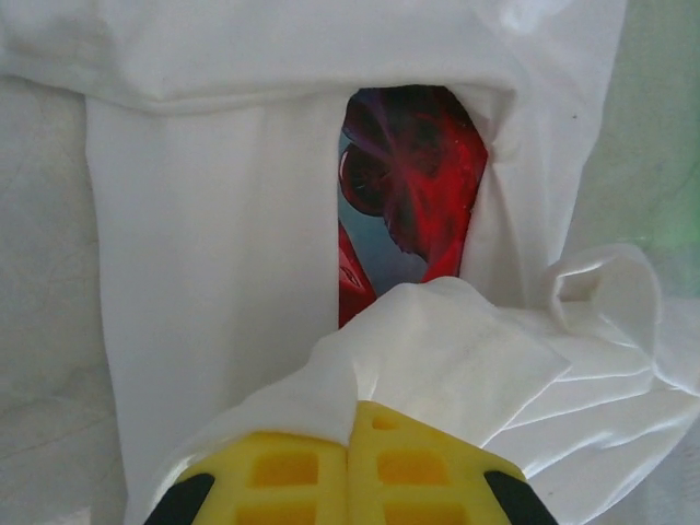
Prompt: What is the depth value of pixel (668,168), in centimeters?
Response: 33.5cm

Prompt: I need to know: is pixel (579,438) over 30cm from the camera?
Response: no

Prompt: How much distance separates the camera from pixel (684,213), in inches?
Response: 14.2in

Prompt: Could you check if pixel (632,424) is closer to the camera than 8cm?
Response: no

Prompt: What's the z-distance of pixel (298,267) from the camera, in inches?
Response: 6.5in

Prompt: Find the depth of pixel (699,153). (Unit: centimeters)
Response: 36.3cm

